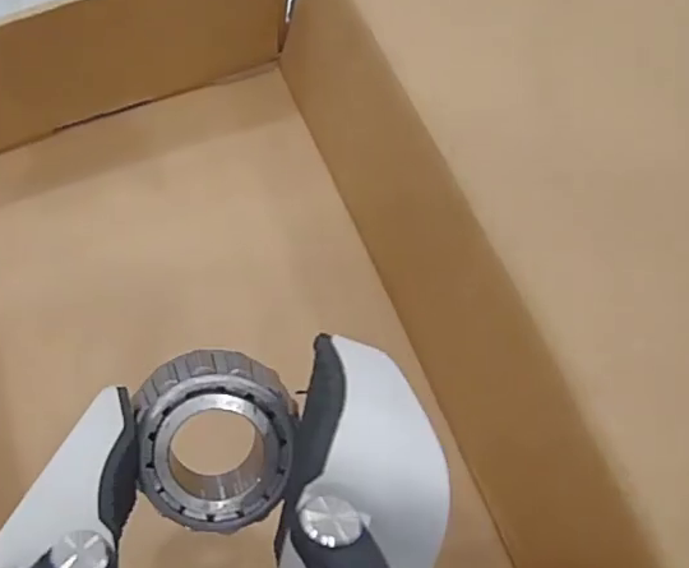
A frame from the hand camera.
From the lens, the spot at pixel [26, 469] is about 0.228 meters away.
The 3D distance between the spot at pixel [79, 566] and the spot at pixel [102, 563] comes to 0.003 meters.
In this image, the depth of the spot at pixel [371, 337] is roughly 0.272 meters.
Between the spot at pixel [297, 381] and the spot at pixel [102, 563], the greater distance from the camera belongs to the spot at pixel [297, 381].
